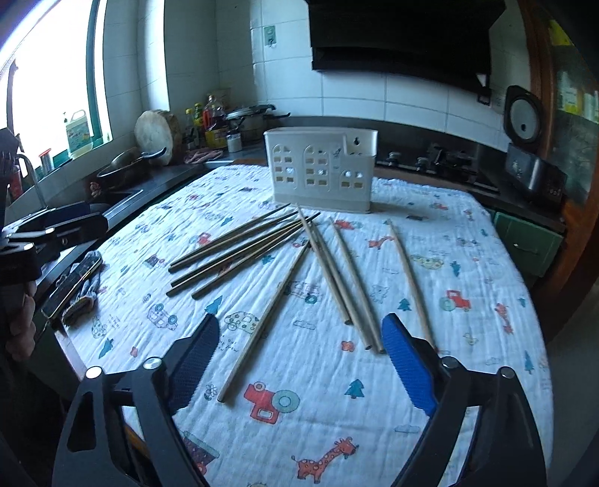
the holder near 321,168 vs the pan near 124,165 closest: The holder.
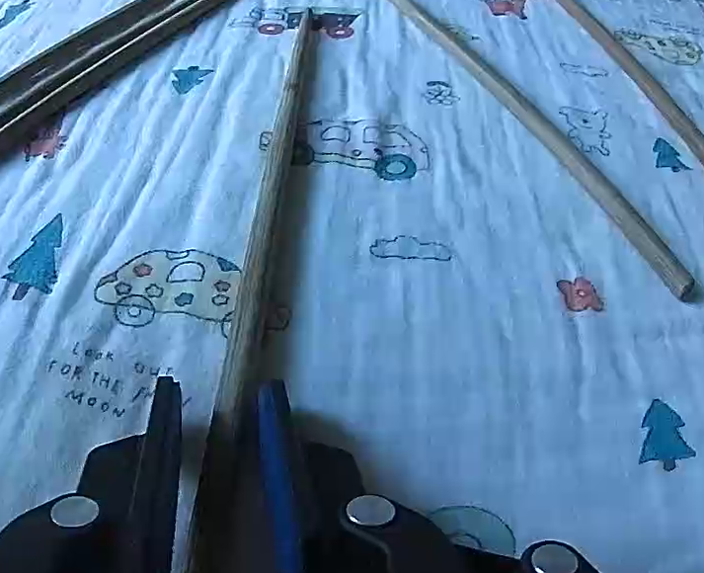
the spot at 280,360 vs the spot at 399,34 closest: The spot at 280,360.
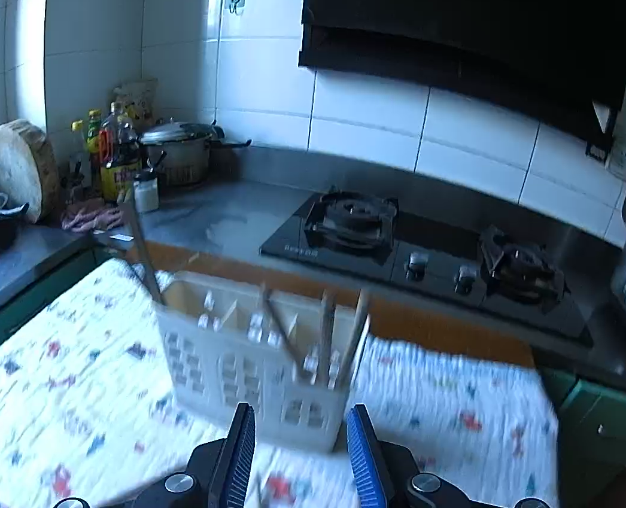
the white slotted utensil caddy near 251,364 vs the gas hob near 418,262 closest: The white slotted utensil caddy.
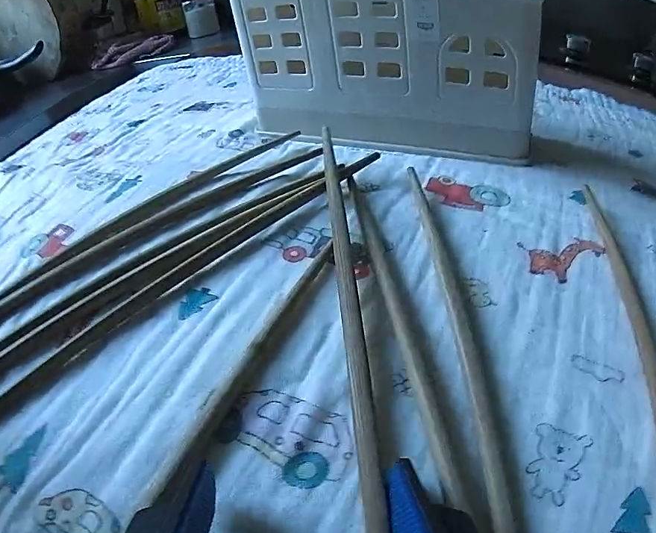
the spot at 518,452 vs the spot at 54,427 closest: The spot at 518,452.
